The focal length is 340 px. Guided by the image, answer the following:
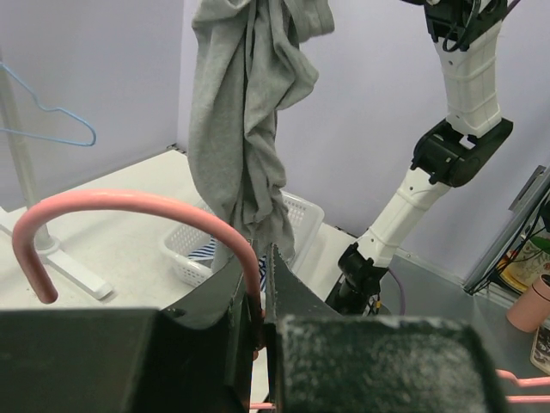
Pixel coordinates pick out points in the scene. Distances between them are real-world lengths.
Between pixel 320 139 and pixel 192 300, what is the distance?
90.7cm

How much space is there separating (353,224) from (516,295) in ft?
1.518

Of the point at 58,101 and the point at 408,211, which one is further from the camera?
the point at 58,101

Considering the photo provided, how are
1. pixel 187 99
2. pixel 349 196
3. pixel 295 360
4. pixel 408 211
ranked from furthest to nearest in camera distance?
1. pixel 187 99
2. pixel 349 196
3. pixel 408 211
4. pixel 295 360

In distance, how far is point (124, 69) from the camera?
90.3cm

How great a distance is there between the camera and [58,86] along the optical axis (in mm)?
772

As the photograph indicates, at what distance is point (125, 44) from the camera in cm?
87.4

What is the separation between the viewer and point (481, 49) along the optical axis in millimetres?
415

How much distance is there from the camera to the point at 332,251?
2.913 feet

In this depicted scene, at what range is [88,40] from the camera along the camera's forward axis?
0.787 meters

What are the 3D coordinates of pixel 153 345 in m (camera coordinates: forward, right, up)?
(0.032, -0.012, -0.013)

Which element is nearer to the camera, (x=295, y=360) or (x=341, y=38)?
(x=295, y=360)

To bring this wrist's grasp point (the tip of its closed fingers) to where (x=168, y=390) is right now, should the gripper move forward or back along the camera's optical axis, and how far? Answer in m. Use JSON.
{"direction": "back", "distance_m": 0.116}

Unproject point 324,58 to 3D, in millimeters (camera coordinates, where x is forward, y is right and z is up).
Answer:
(855, 130, 387)

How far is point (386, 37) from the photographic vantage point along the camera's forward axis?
770 millimetres

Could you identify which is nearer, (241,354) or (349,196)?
(241,354)

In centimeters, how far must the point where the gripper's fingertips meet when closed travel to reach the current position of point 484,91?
46.7

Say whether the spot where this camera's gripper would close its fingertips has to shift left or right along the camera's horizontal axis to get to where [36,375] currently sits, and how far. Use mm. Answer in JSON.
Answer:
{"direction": "left", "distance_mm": 17}

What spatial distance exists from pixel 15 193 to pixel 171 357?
970 millimetres

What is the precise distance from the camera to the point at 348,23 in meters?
0.796

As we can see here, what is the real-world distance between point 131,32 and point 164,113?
10.86 inches

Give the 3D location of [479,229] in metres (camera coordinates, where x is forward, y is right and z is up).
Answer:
(0.836, 0.517, -0.047)

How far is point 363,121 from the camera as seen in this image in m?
0.871

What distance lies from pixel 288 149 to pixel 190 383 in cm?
99.1

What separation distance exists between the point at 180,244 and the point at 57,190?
0.448 meters

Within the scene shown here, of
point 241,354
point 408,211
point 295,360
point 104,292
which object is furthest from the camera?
point 104,292

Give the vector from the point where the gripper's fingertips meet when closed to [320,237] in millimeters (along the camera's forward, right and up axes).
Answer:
(783, 136, -56)
